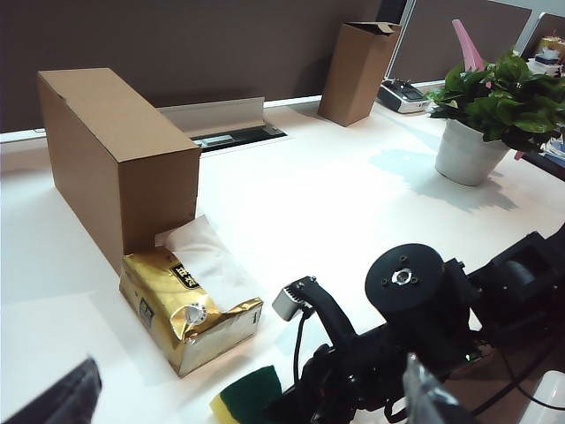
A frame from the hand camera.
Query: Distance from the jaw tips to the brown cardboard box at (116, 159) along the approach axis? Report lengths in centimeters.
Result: It's 29.5 centimeters.
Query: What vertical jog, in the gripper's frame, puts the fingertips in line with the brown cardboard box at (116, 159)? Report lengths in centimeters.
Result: Shift 6.2 centimeters down.
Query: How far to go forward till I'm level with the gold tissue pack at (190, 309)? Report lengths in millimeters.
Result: Estimated 238 millimeters.
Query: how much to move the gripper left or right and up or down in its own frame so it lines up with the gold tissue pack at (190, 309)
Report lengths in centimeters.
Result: The gripper should go 9.3 centimeters left and 19.9 centimeters down.
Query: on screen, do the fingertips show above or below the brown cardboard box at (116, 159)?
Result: In the image, the fingertips are below the brown cardboard box at (116, 159).
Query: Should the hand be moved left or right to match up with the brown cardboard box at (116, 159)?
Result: Easy: left.
